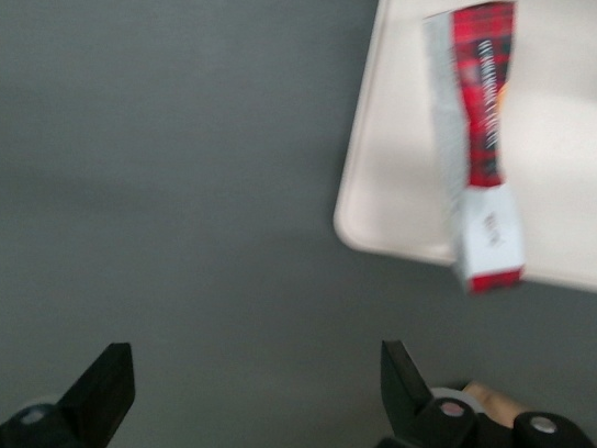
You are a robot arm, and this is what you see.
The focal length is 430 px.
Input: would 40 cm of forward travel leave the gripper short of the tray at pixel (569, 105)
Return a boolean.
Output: False
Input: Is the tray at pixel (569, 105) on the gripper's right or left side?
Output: right
